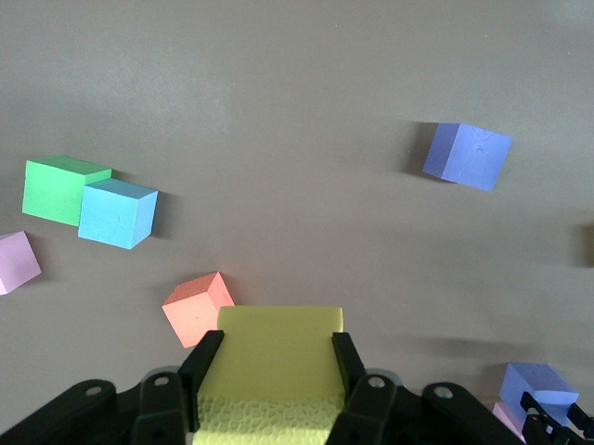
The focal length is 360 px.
Q1. does the blue-purple cube at (466, 156) sit further than 80 cm away from the lens
(yes/no)
A1. no

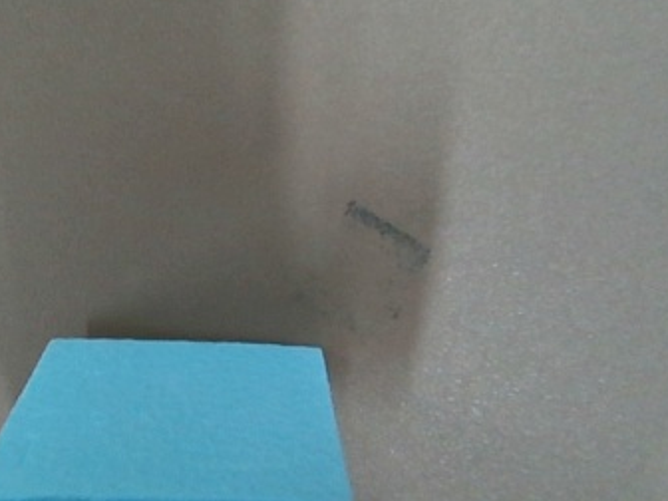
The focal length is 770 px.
Q2. does the point at (593, 444) sit further than 43 cm away from the lens
(yes/no)
A2. no

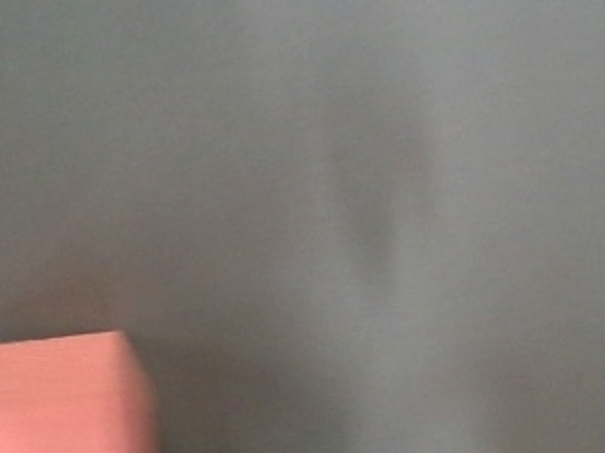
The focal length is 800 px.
Q3. does the point at (567, 27) sit further than 10 cm away from the lens
(yes/no)
A3. yes

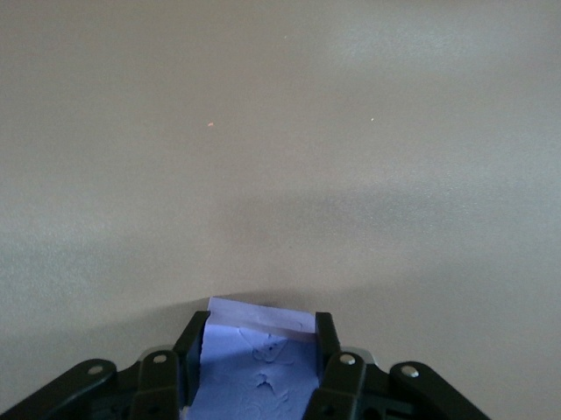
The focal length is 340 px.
Q4. does the point at (190, 59) sit further than 30 cm away from the lens
(yes/no)
A4. no

